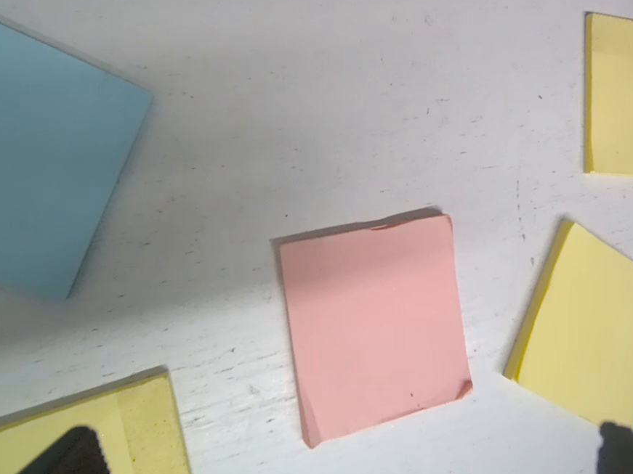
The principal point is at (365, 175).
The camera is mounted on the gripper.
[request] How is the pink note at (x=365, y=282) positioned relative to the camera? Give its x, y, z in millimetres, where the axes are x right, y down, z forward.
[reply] (2, 42, 205)
